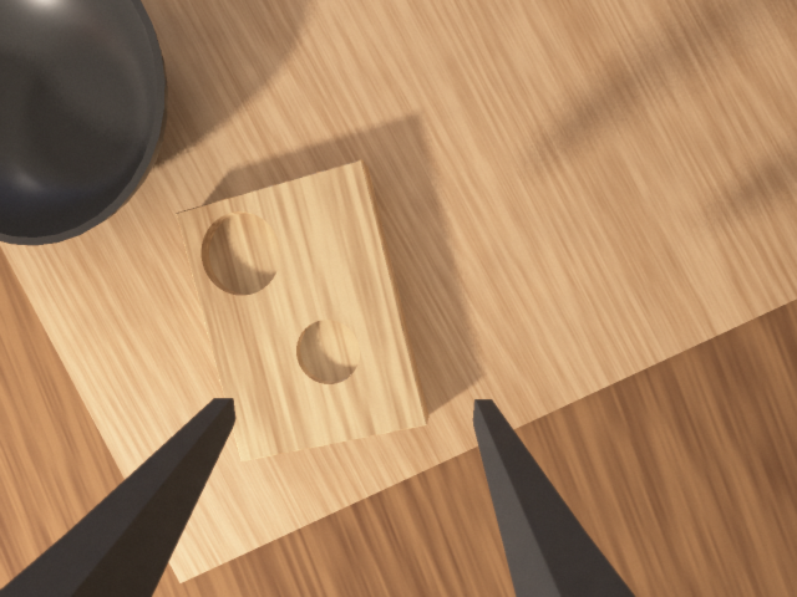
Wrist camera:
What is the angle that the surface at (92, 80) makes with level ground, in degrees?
Roughly 0 deg.

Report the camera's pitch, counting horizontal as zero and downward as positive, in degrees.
Roughly 82 deg.

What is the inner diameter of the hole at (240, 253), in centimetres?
Roughly 3 centimeters.

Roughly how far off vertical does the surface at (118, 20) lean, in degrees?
Roughly 45 deg.

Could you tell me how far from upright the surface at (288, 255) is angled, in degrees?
Roughly 90 deg.

